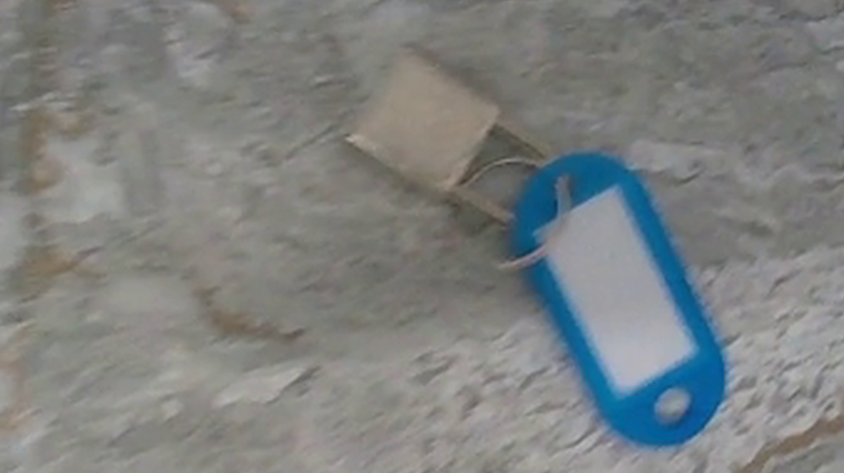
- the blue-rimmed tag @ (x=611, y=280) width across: 2.1 centimeters.
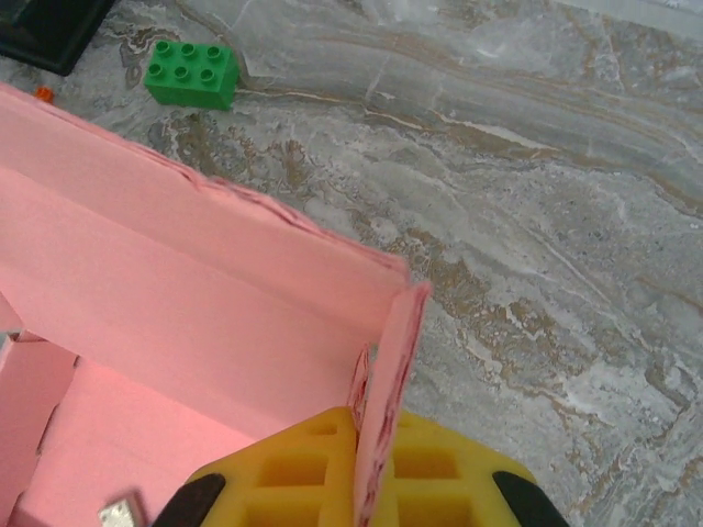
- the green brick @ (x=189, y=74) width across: 3.5 centimeters.
